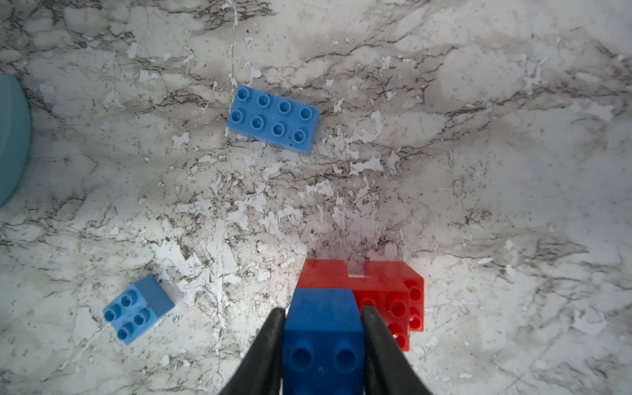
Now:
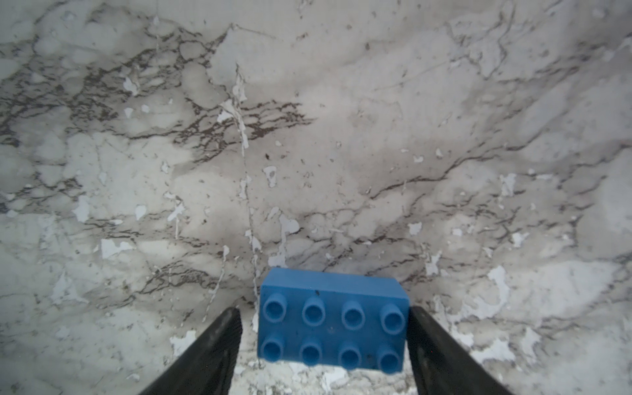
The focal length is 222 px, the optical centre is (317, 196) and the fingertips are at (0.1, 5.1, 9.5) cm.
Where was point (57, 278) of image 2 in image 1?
[109, 91]
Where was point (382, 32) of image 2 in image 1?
out of view
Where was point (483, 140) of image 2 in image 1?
[373, 35]
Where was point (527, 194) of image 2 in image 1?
[396, 69]
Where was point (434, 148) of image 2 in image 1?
[344, 37]
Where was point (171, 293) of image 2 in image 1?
[177, 107]
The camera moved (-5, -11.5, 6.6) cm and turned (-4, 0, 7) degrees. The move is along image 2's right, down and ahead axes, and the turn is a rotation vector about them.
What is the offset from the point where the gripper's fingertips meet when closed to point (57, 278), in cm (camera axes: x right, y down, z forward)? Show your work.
In image 1: (109, 91)
Lens distortion: small, but non-square pixels can throw off triangulation
Depth by eye ≈ 11.8 cm
Right of the camera ≈ -13.9 cm
Down from the camera ≈ 4.1 cm
Offset = (right, down, depth) - fingertips = (-13.9, 4.1, 11.8) - (0.1, 5.1, 9.5) = (-14.0, -1.0, 2.3) cm
Would closing now pinch that exact spot? no
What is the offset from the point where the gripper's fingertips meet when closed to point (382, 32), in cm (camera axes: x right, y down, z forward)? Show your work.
In image 1: out of view, so can't triangulate
Depth by eye ≈ 10.5 cm
Right of the camera ≈ 3.1 cm
Down from the camera ≈ -7.3 cm
Offset = (right, down, depth) - fingertips = (3.1, -7.3, 10.5) - (0.1, 5.1, 9.5) = (3.0, -12.4, 1.0) cm
Would closing now pinch that exact spot? no
